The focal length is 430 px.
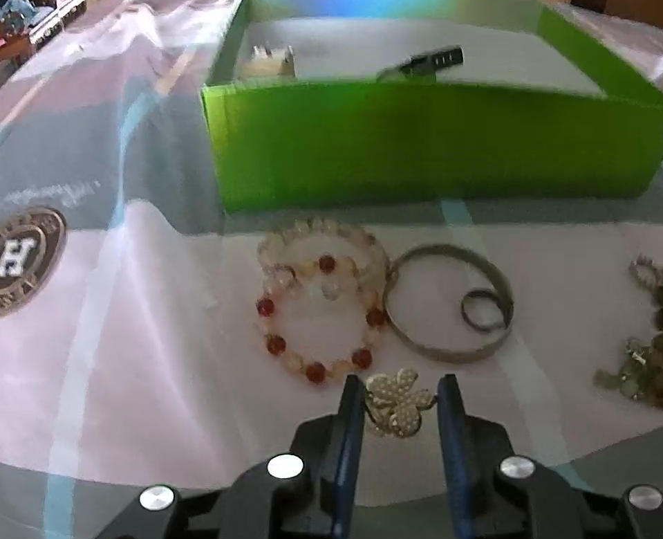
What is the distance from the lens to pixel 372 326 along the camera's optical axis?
0.175 metres

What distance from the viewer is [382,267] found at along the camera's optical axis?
0.636 ft

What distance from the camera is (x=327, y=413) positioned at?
152 mm

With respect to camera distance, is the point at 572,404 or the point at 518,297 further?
the point at 518,297

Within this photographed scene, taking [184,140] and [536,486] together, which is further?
[184,140]

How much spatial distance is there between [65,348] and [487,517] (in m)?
0.185

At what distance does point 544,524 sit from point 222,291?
0.160 m

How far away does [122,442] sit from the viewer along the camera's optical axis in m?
0.142

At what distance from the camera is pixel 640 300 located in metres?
0.182

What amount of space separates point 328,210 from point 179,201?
3.25 inches

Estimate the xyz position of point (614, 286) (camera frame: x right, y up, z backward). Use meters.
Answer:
(0.148, -0.009, -0.188)

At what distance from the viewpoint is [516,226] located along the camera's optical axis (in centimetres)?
21.6

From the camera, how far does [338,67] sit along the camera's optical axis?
327mm

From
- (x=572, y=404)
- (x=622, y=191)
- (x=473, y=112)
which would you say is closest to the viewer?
(x=572, y=404)

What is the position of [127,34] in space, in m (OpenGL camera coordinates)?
(-0.262, 0.283, -0.422)

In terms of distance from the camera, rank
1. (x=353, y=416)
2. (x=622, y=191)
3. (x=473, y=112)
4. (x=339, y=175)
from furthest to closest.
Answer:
(x=622, y=191) → (x=339, y=175) → (x=473, y=112) → (x=353, y=416)

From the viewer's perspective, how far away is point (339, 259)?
19.8 centimetres

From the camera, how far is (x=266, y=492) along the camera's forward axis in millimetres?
71

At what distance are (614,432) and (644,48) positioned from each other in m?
0.740

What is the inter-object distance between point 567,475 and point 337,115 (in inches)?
6.97

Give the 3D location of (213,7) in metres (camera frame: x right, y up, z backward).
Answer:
(-0.170, 0.344, -0.475)

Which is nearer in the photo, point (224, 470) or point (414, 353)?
point (224, 470)
